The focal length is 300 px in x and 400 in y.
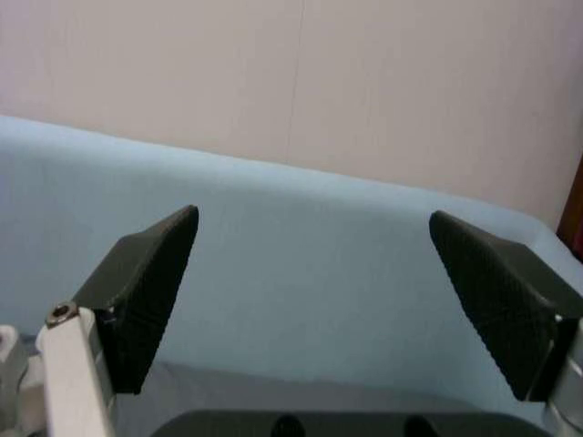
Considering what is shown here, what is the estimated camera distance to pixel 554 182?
784mm

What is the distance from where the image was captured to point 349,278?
26.76 inches

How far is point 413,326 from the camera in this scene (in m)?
0.709

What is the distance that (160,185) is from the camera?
0.643 meters

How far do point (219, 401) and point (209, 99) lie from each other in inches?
21.14

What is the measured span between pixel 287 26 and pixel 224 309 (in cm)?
52.9

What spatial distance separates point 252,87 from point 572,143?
2.763 ft

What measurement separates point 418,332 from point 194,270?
1.800 ft

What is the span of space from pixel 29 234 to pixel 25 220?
25 mm

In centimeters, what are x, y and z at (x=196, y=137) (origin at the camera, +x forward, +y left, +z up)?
(75.4, 23.9, 16.2)

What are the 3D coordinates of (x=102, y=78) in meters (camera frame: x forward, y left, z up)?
(0.719, 0.464, 0.267)

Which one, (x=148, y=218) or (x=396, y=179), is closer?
(x=148, y=218)

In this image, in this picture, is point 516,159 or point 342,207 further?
point 516,159

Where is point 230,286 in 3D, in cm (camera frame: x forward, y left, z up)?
(68.5, 13.8, -11.3)

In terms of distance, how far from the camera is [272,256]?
0.668 metres

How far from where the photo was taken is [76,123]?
0.742 metres

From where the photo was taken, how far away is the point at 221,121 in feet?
2.450

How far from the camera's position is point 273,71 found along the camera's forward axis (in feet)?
2.371

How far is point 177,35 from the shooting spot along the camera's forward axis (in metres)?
0.701

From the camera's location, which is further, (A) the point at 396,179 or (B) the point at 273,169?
(A) the point at 396,179

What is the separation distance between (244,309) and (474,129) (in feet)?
2.231
